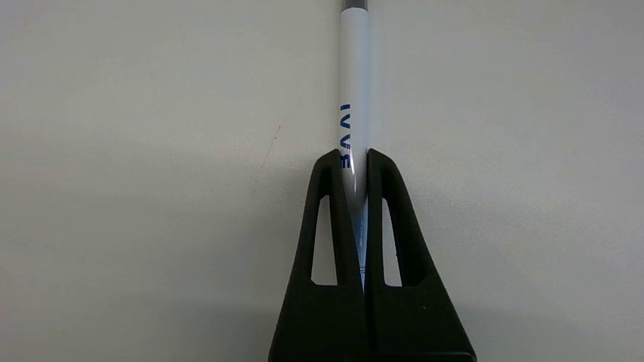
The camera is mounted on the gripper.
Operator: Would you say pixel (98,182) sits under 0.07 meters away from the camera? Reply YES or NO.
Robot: NO.
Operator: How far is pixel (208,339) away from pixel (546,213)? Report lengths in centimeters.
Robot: About 15.8 centimeters.
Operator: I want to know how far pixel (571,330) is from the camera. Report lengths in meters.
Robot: About 0.164 meters.
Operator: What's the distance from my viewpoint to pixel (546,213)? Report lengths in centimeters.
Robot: About 16.9 centimeters.
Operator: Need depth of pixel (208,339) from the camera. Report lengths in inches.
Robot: About 6.6 inches.
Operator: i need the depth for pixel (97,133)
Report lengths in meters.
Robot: About 0.175 meters.
